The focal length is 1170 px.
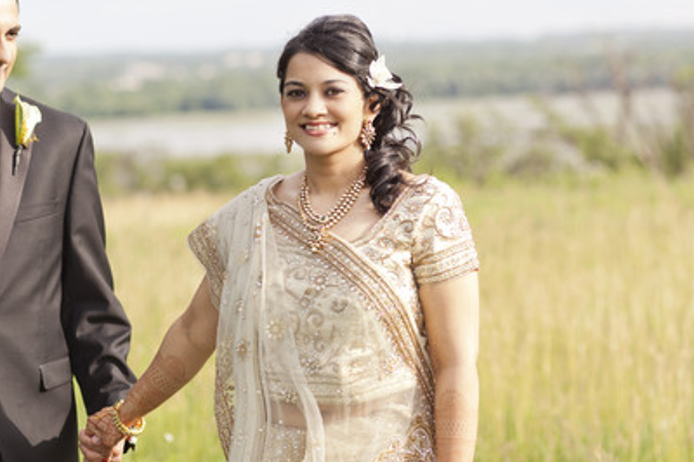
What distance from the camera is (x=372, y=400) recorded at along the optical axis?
9.37ft

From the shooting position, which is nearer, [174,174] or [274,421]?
[274,421]

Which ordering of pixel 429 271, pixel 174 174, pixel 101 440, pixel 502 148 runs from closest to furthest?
pixel 429 271
pixel 101 440
pixel 502 148
pixel 174 174

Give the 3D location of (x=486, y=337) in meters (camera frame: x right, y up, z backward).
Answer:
(0.84, -0.64, -7.10)

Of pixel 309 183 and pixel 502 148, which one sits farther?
pixel 502 148

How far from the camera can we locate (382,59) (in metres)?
2.93

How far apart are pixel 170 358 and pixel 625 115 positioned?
17.3m

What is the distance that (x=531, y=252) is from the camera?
11.6m

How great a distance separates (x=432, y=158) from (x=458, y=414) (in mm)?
30570

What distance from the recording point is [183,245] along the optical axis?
46.3ft

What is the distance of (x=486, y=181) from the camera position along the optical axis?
21301 millimetres

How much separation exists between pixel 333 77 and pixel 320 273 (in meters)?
0.48

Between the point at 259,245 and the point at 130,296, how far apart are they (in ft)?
22.4

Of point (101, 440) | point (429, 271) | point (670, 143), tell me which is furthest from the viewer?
point (670, 143)

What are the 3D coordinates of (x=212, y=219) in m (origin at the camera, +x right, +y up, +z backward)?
(-0.36, 0.03, -3.15)

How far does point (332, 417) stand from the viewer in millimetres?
2872

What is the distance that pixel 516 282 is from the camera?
9.36 meters

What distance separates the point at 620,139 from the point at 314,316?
1804cm

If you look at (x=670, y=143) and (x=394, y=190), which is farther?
(x=670, y=143)

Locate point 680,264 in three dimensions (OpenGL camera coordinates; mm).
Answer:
(2778, -280, -9854)

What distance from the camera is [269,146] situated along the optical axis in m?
70.6

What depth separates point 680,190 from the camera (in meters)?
15.3

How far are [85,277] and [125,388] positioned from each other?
0.34 metres
